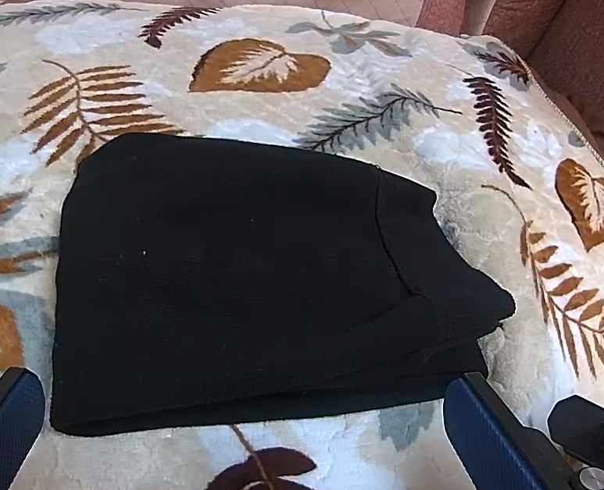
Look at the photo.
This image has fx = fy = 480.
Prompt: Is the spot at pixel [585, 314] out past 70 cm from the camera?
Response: No.

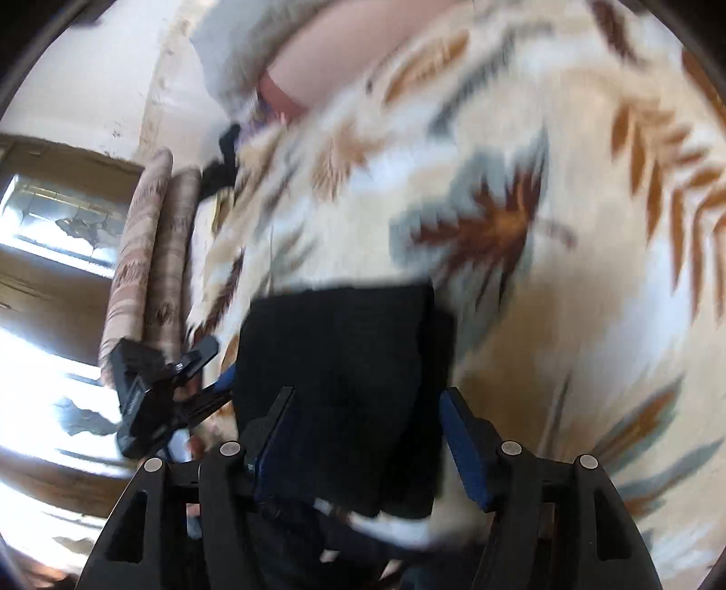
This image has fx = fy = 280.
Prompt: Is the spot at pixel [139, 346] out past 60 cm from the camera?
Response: No.

